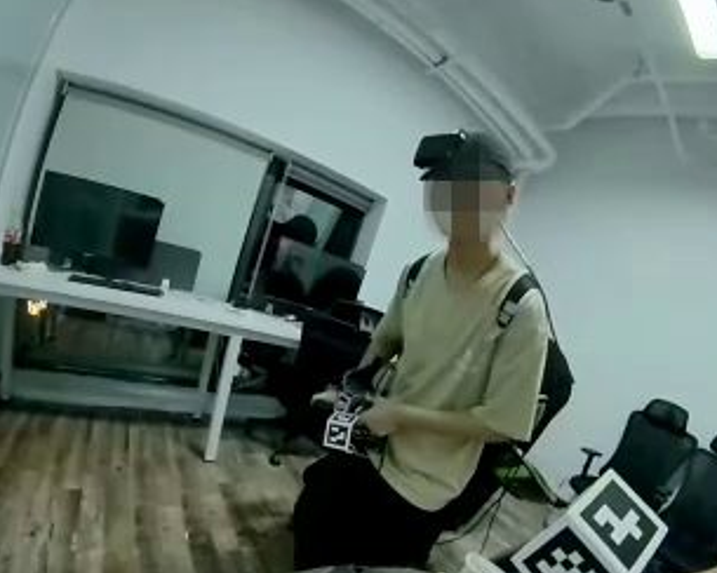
Estimate the true distance between the surface at (485, 369) and the surface at (541, 88). Answer: 3.48 m
How much distance separates the camera from the surface at (295, 325)? Answer: 2.13 m
Which has the larger depth value, the surface at (83, 386) or the surface at (657, 170)? Answer: the surface at (657, 170)
the surface at (421, 219) or the surface at (485, 369) nearer to camera Answer: the surface at (485, 369)
How much distance separates the camera from the surface at (541, 88)? Answer: 3.15 m
